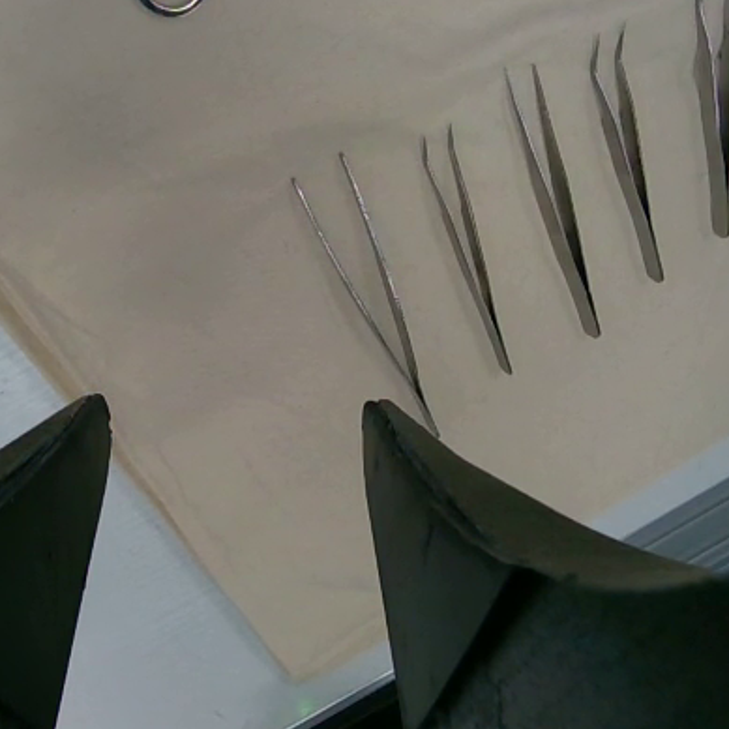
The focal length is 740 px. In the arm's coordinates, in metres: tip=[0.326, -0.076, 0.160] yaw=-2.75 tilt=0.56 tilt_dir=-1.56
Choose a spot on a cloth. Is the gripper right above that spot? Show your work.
Cloth: at (98, 150)
Where the gripper would land: (169, 239)
Error right in the image ~ -0.024 m
Error up in the image ~ 0.034 m
Image right, in the arm's axes = (cos(yaw), sin(yaw)) = (cos(-2.75), sin(-2.75)) = (-0.924, -0.382)
Image up, in the arm's axes = (-sin(yaw), cos(yaw)) = (0.382, -0.924)
Move = error right * image right + error up * image up = -0.024 * (-0.924, -0.382) + 0.034 * (0.382, -0.924) = (0.035, -0.022) m
Goal = tip + move = (0.326, -0.076) + (0.035, -0.022) = (0.361, -0.098) m
Length of the move = sqrt(0.035**2 + (-0.022)**2) = 0.041 m
Lined up (within 0.02 m)? 0.041 >= 0.02, so no
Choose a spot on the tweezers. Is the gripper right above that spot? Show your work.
Tweezers: at (409, 371)
Where the gripper would land: (169, 239)
Error right in the image ~ 0.104 m
Error up in the image ~ -0.067 m
Image right, in the arm's axes = (cos(yaw), sin(yaw)) = (cos(-2.75), sin(-2.75)) = (-0.924, -0.382)
Image up, in the arm's axes = (-sin(yaw), cos(yaw)) = (0.382, -0.924)
Move = error right * image right + error up * image up = 0.104 * (-0.924, -0.382) + (-0.067) * (0.382, -0.924) = (-0.122, 0.022) m
Goal = tip + move = (0.326, -0.076) + (-0.122, 0.022) = (0.204, -0.054) m
Length of the move = sqrt((-0.122)**2 + 0.022**2) = 0.124 m
Lined up (within 0.02 m)? 0.124 >= 0.02, so no
